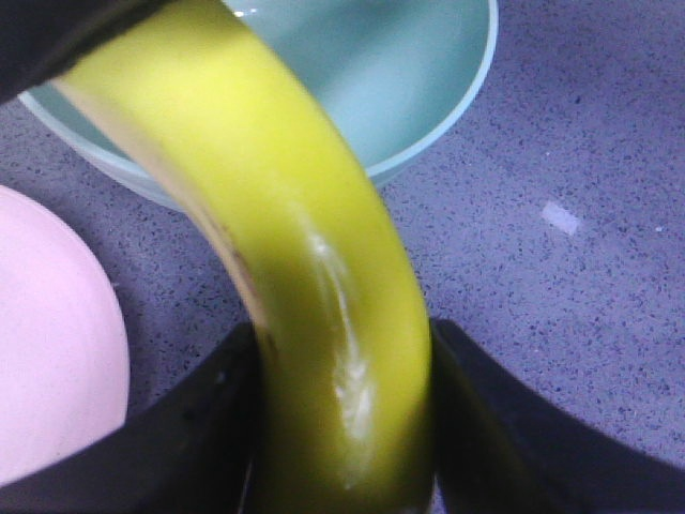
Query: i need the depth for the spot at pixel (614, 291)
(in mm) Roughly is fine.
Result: 286
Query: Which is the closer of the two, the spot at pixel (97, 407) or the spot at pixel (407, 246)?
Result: spot at pixel (97, 407)
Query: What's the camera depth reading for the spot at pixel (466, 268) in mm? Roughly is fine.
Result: 277
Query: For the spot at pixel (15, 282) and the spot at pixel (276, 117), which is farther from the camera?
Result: spot at pixel (15, 282)
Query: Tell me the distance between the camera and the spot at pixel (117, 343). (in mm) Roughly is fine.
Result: 213
